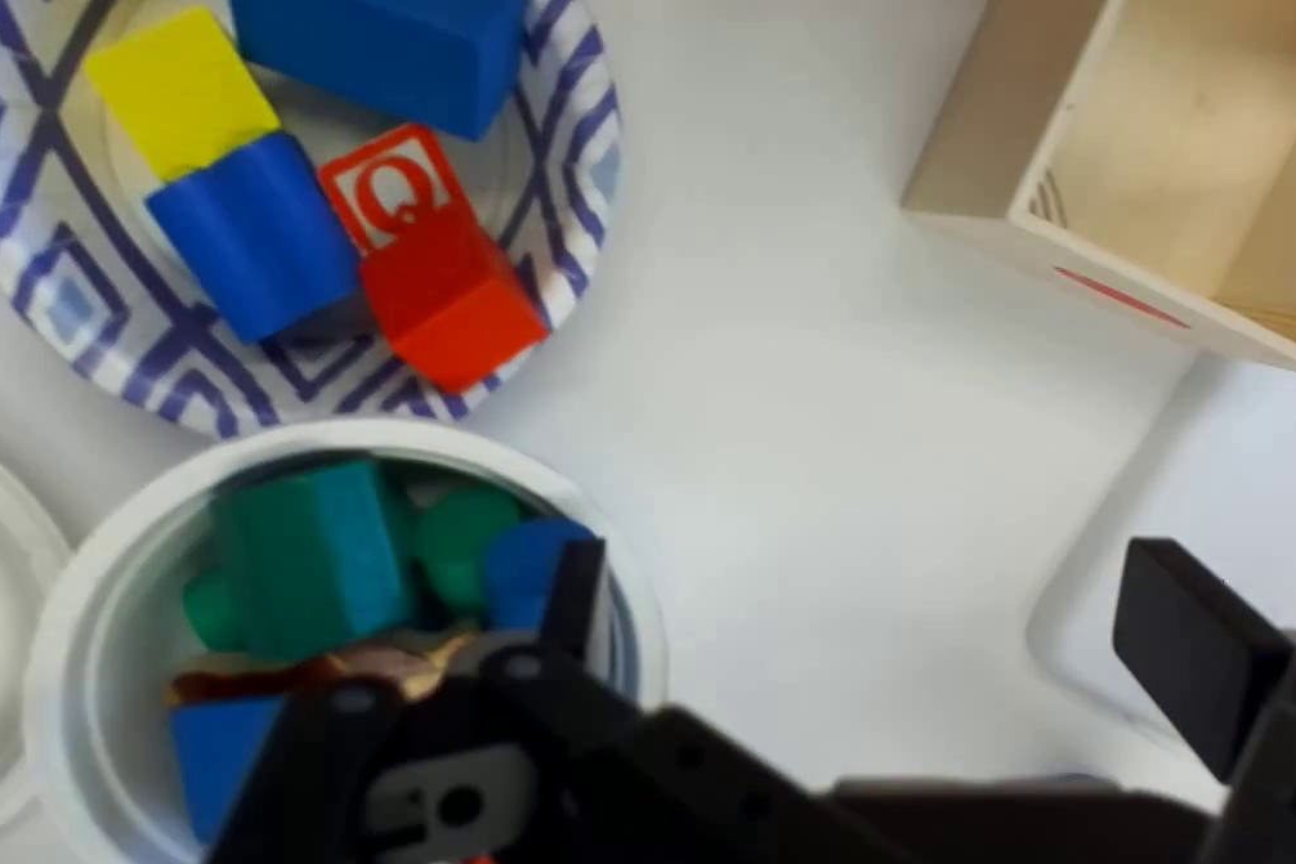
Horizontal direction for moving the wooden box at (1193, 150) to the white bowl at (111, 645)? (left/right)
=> Left.
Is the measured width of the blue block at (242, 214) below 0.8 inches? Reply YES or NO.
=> NO.
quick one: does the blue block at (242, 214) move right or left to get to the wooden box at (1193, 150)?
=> Right.
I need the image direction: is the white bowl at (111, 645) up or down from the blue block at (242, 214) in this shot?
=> Down.
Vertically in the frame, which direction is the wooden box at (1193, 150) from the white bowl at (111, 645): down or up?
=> Up.
